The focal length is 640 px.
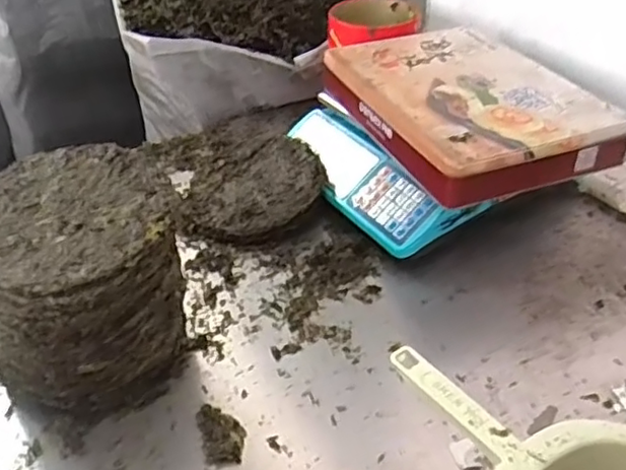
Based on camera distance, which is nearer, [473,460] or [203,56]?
[473,460]

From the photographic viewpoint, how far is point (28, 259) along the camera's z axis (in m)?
0.57

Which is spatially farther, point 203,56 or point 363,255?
point 203,56

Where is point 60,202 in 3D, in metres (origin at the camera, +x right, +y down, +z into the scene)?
(-0.251, -0.032, 0.634)

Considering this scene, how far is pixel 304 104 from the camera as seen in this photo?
4.208 feet

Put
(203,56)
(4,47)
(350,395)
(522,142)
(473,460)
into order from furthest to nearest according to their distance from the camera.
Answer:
(4,47) > (203,56) > (522,142) > (350,395) > (473,460)

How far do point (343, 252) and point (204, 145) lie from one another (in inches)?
15.89

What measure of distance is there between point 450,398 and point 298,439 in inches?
6.64

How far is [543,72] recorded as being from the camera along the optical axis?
37.19 inches

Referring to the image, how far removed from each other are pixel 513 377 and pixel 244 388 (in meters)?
0.29

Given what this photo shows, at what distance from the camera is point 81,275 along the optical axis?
1.834 ft

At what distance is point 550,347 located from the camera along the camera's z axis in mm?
732

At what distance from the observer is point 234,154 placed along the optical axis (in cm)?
102.4

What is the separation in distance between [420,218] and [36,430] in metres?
0.51

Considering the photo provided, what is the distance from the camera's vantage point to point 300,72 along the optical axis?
1.24 meters

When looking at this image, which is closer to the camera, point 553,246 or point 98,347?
point 98,347

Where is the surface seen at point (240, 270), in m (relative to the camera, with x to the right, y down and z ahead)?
(-0.096, 0.047, 0.850)

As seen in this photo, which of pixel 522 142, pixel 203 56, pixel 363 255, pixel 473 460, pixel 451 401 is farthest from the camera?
pixel 203 56

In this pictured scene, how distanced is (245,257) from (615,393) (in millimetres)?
473

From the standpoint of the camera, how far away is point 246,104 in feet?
4.07

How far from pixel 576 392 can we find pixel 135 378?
46.2 cm

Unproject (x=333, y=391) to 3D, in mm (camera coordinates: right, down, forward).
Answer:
(22, 165, 684)

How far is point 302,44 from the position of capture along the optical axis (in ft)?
4.15
